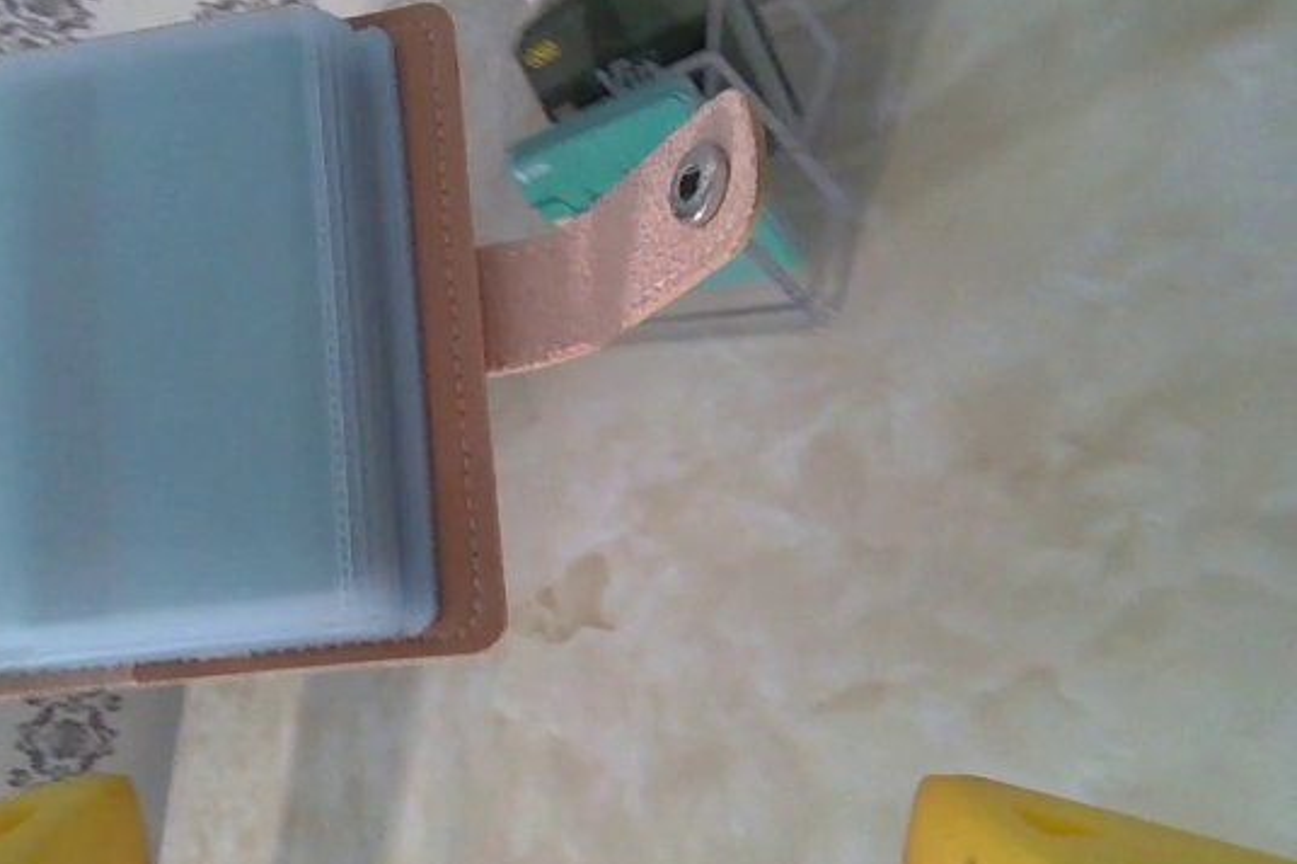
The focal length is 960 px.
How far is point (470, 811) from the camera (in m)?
0.335
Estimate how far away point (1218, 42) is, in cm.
17.1
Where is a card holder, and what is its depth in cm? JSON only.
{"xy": [47, 456], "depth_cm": 14.1}
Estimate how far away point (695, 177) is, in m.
0.121
